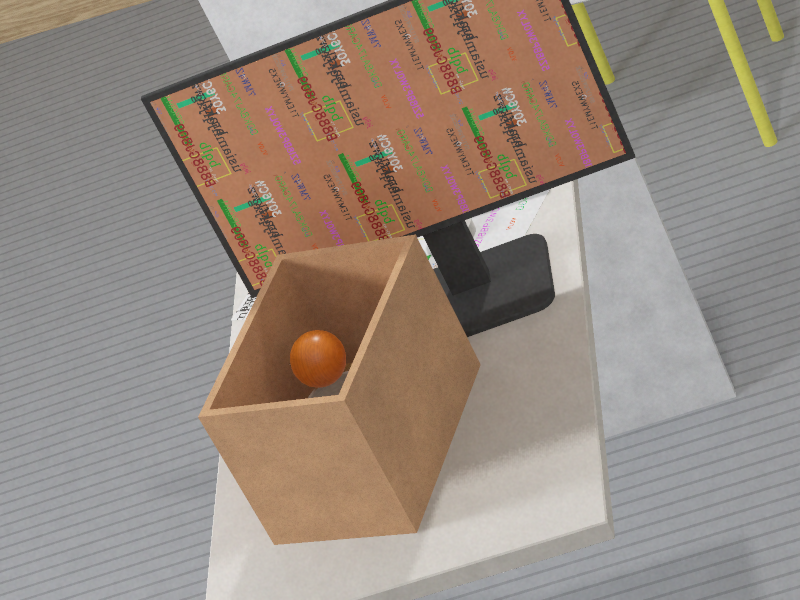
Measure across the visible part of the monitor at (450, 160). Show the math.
Real span ≈ 54.1 cm
Edge pixels: (224, 248), (610, 98)
Span in pixels = √((610 − 224)² + (248 − 98)²) = 414 px
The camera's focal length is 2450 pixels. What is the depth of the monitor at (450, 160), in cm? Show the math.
Depth = focal length × real span / span in pixels = 2450 × 54.1 / 414 = 320.2 cm
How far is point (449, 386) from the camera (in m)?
3.062
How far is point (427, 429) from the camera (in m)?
2.994
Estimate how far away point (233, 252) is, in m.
3.209
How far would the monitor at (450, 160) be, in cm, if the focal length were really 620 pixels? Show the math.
Depth = focal length × real span / span in pixels = 620 × 54.1 / 414 = 81.0 cm
